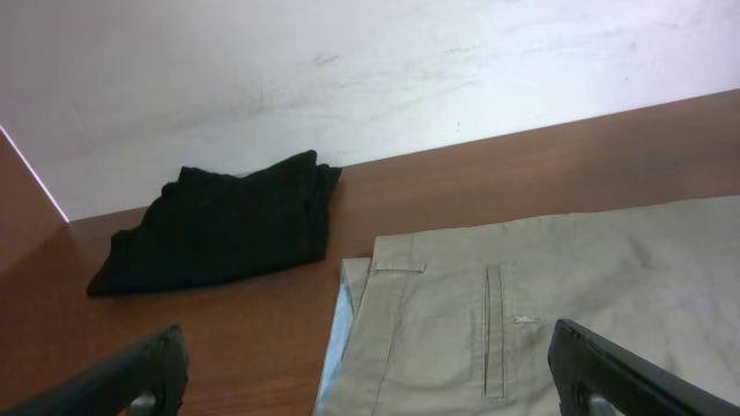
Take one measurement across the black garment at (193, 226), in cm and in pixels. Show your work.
Real size ≈ 31.5 cm
Edges: (112, 238), (328, 208)
Size in pixels = √((328 - 112)² + (238 - 208)²) = 218 px
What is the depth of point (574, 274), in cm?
33.0
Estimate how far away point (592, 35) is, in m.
0.547
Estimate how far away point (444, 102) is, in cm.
59.2
